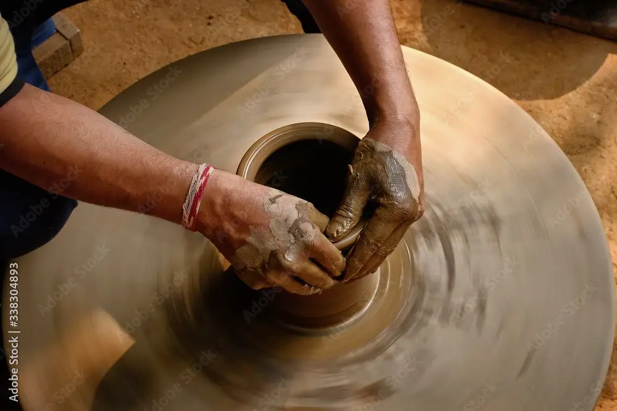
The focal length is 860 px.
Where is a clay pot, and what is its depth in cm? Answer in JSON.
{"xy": [322, 187], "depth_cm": 84.0}
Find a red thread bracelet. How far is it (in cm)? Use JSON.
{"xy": [195, 196], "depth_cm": 77.3}
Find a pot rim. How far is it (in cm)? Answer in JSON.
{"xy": [295, 137], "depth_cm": 79.0}
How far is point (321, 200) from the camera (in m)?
0.846
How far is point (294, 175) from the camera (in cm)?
82.6
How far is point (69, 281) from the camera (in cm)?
87.0
